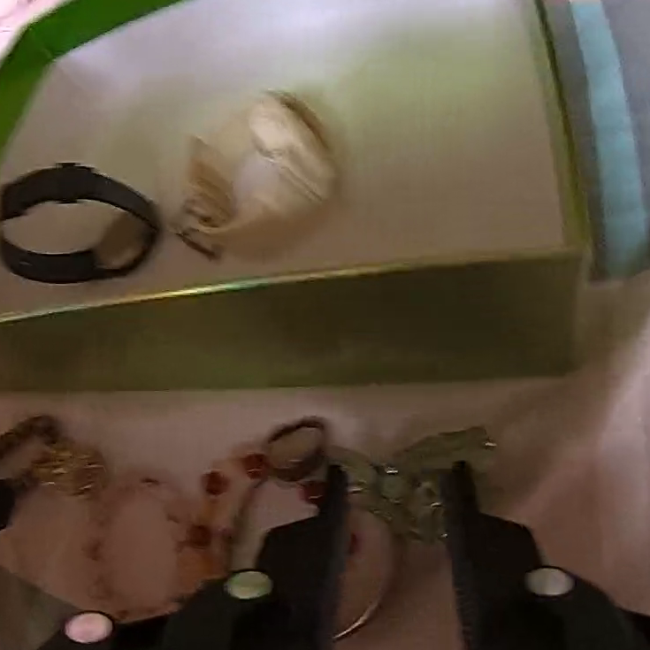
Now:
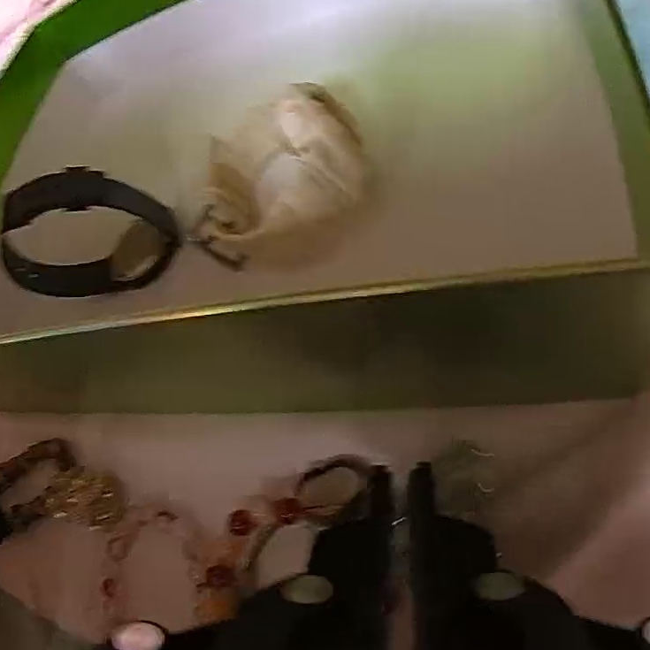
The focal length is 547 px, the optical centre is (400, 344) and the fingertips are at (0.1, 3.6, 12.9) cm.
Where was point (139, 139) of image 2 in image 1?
[124, 137]
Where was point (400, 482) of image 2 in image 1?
[360, 447]
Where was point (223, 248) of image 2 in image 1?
[201, 239]
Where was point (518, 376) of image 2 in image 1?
[462, 352]
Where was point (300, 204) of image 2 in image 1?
[272, 201]
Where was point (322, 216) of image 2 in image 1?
[292, 212]
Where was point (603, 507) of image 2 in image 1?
[538, 473]
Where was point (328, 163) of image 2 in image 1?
[298, 164]
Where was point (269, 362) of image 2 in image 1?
[241, 341]
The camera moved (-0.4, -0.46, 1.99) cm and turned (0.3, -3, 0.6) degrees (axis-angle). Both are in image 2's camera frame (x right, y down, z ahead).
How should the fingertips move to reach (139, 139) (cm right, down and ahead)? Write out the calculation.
Match in image 1: (124, 137)
Lens distortion: too large to triangulate
Depth by eye ≈ 25.0 cm
Right of the camera ≈ -13.8 cm
Down from the camera ≈ -10.8 cm
From the fingertips = (right, down, depth) − fingertips = (-13.8, -10.8, 25.0) − (0.1, 3.6, 12.9) = (-13.9, -14.4, 12.1) cm
Is that point where the fingertips would close? no
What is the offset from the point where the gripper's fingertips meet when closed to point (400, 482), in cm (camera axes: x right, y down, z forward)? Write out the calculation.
Match in image 1: (360, 447)
Lens distortion: small
With the camera's turn undone = (360, 447) rotated by (-0.3, 3, -0.6) degrees = (390, 450)
Shift in y = 450 − 482 = -32 px
Pixels from centre = 450 − 344 = 106 px
Depth = (focal length × move down − pixels from centre × move ahead) ÷ shift = (547 × (-0.46) − 106 × 1.99) ÷ (-32) = (-251.62 − 210.94) ÷ (-32) = -462.56 ÷ (-32) = 14.5 cm
Right of the camera = (x − centre x) × depth ÷ focal length = (400 − 400) × 14.5 ÷ 547 = 0.0 cm
Down from the camera = (y − centre y) × depth ÷ focal length = (482 − 344) × 14.5 ÷ 547 = 3.7 cm
From the fingertips = (right, down, depth) − fingertips = (0.0, 3.7, 14.5) − (0.1, 3.6, 12.9) = (-0.1, 0.1, 1.6) cm
Is that point where the fingertips would close? maybe
